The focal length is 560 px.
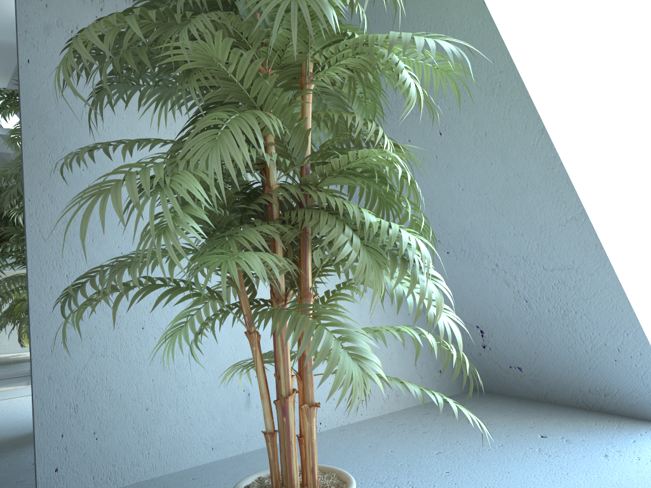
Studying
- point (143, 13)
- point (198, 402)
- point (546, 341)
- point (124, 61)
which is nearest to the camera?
point (143, 13)

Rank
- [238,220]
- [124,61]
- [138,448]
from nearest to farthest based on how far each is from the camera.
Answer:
[124,61] < [238,220] < [138,448]

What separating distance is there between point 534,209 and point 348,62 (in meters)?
1.13

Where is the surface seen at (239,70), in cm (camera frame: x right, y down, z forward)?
(-17, -35, 112)

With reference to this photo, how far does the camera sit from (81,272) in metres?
2.03

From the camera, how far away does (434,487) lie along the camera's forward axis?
187cm

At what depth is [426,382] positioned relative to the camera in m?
3.00

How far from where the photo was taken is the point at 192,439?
223cm

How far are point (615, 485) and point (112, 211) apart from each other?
1.96 m

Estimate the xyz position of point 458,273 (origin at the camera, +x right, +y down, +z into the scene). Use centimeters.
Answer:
(62, 14, 262)

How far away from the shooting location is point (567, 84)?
76.6 inches

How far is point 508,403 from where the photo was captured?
2864 millimetres

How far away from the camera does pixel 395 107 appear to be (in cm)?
221

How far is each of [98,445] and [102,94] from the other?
4.31 ft

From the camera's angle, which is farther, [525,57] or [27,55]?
[27,55]

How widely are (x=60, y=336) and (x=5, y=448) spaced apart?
39 cm

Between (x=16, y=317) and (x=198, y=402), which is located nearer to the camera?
(x=16, y=317)

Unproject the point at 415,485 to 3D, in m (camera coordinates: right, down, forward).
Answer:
(0.30, 0.81, 1.89)

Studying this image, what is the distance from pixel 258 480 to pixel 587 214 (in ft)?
4.61

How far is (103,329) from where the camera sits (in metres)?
2.06

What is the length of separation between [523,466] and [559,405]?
885 mm

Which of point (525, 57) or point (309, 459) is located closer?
point (309, 459)

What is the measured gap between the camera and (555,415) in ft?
8.56
